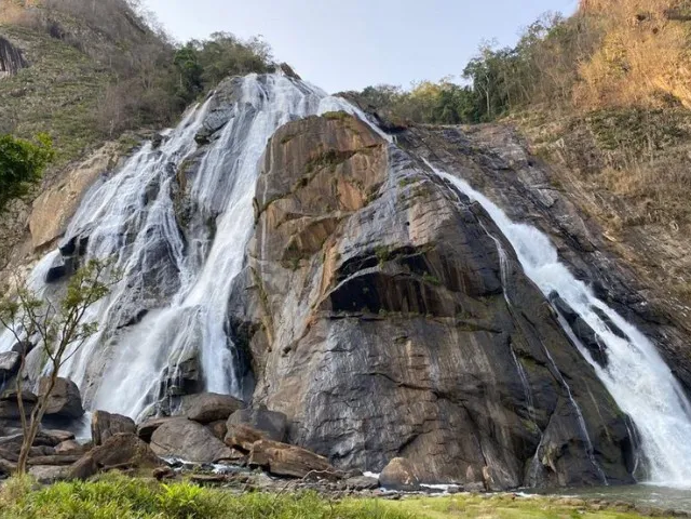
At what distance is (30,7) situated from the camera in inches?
2902

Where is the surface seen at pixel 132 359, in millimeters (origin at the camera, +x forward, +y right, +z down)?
(25538, -9306, 4364)

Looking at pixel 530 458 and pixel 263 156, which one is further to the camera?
pixel 263 156

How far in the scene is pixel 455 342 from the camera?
63.8ft

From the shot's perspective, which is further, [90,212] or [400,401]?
[90,212]

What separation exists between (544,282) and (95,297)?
19327mm

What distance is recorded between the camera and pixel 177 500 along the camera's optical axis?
800 centimetres

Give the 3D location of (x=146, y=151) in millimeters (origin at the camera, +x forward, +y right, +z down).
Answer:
(41946, -14290, -7721)

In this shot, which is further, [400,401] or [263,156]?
[263,156]

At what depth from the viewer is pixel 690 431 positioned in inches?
790

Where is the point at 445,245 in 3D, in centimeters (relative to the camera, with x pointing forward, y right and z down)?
(2132, 372, -50)

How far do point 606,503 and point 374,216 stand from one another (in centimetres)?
1386

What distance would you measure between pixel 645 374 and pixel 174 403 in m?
18.4

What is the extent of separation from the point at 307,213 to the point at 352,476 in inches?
503

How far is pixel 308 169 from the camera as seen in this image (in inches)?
1072

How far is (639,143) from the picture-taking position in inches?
1561

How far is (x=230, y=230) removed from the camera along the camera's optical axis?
31399 millimetres

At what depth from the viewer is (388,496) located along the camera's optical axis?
12.9 m

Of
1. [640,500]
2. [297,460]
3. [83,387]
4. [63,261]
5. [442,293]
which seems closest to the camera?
[640,500]

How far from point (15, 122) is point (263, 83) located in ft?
83.0

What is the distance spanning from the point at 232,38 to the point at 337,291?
1999 inches

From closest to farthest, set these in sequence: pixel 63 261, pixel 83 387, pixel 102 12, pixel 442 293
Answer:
pixel 442 293 < pixel 83 387 < pixel 63 261 < pixel 102 12

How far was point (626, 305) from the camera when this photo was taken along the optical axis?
27634 millimetres
